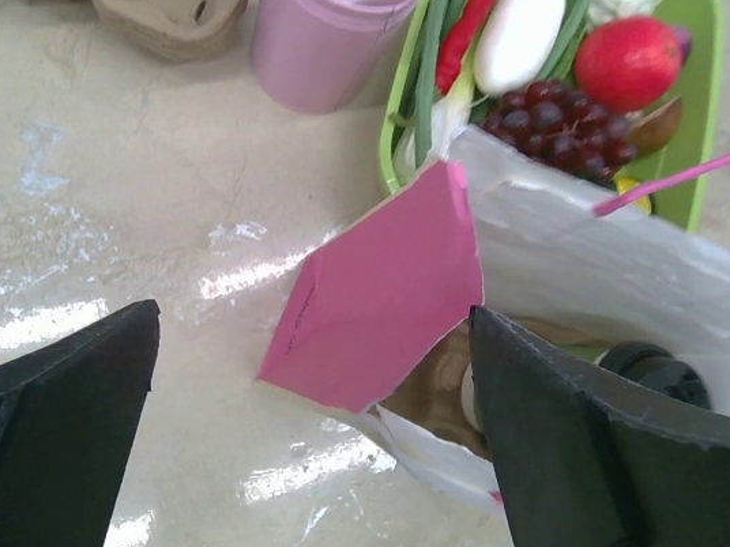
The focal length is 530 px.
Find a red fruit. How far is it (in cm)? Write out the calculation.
Pixel: (629, 60)
Edge pixels: (612, 23), (645, 106)
Size in the image = √((645 − 612)² + (106 − 23)²) = 89 px
Physical size ≈ 7.4 cm
Depth = focal length × physical size ÷ size in the image = 530 × 7.4 ÷ 89 = 44.1 cm
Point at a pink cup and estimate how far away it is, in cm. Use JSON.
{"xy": [319, 46], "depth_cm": 35.6}
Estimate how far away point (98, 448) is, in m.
0.110
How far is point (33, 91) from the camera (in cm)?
40.7
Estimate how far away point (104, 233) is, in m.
0.400
